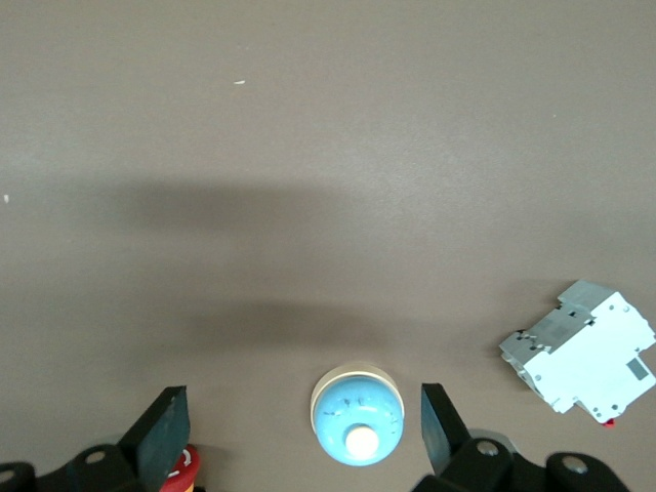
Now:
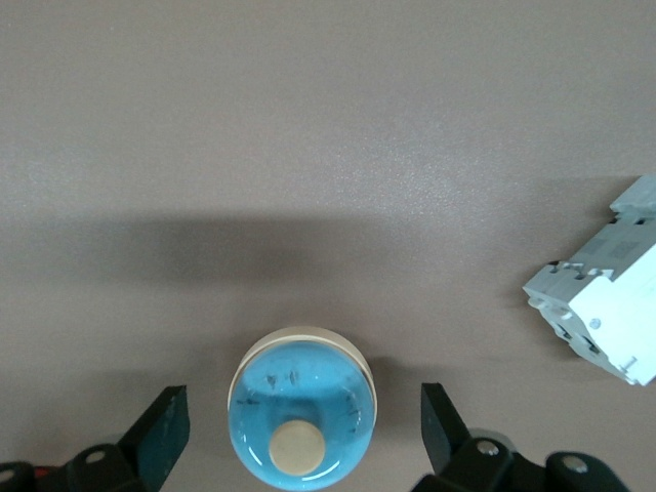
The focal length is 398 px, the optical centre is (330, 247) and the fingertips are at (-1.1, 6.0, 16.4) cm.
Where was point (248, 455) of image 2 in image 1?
[331, 445]
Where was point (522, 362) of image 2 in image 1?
[495, 391]
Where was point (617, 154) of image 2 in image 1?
[563, 264]
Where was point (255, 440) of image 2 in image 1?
[336, 436]
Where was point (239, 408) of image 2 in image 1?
[325, 417]
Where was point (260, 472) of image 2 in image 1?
[338, 454]
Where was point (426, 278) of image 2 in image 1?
[437, 336]
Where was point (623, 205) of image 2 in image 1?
[565, 300]
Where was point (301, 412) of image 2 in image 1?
[364, 421]
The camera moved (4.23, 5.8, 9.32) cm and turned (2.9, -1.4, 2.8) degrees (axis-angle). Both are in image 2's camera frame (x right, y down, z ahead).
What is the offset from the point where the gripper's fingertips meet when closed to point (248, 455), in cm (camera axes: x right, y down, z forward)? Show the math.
In image 1: (331, 445)
Lens distortion: small
Without the rotation = (331, 445) rotated by (-2.9, 1.4, -2.8) degrees = (351, 470)
Disparity in x = 351 - 248 = 103 px
Pixels from centre = 351 - 330 = 21 px
Depth = (focal length * move right - pixels from centre * move ahead) / disparity = (398 * 4.23 - 21 * 9.32) / 103 = (1683.54 - 195.72) / 103 = 1487.82 / 103 = 14.4 cm
Right of the camera = (x - centre x) * depth / focal length = (248 - 330) * 14.4 / 398 = -3.0 cm
Down from the camera = (y - centre y) * depth / focal length = (455 - 247) * 14.4 / 398 = 7.5 cm
From the fingertips = (right, down, depth) - fingertips = (-3.0, 7.5, 14.4) - (-1.1, 6.0, 16.4) = (-1.9, 1.5, -2.0) cm
Would closing now pinch that exact spot? maybe
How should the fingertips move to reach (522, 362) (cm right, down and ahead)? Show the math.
In image 1: (495, 391)
Lens distortion: small
Without the rotation = (495, 391) rotated by (-2.9, 1.4, -2.8) degrees = (517, 407)
Disparity in y = 407 - 362 = 45 px
Pixels from centre = 407 - 247 = 160 px
Depth = (focal length * move down - pixels from centre * move ahead) / disparity = (398 * 5.8 - 160 * 9.32) / 45 = (2308.4 - 1491.2) / 45 = 817.2 / 45 = 18.2 cm
Right of the camera = (x - centre x) * depth / focal length = (522 - 330) * 18.2 / 398 = 8.8 cm
Down from the camera = (y - centre y) * depth / focal length = (362 - 247) * 18.2 / 398 = 5.3 cm
From the fingertips = (right, down, depth) - fingertips = (8.8, 5.3, 18.2) - (-1.1, 6.0, 16.4) = (9.9, -0.7, 1.8) cm
Would closing now pinch that exact spot? no
